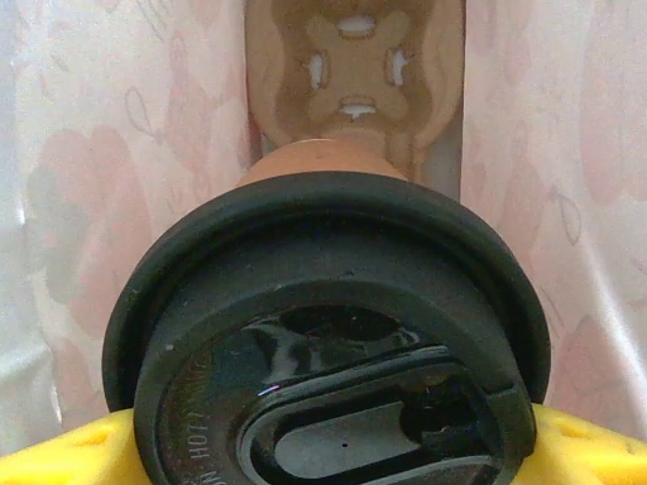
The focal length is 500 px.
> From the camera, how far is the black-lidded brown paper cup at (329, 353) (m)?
0.076 meters.
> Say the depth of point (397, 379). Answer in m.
0.076 meters.
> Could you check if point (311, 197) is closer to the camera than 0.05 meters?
No.
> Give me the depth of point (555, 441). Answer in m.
0.076 meters.
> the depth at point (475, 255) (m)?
0.084 meters.
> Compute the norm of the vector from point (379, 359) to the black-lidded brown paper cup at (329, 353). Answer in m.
0.008 meters.
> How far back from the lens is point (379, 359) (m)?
0.076 meters.
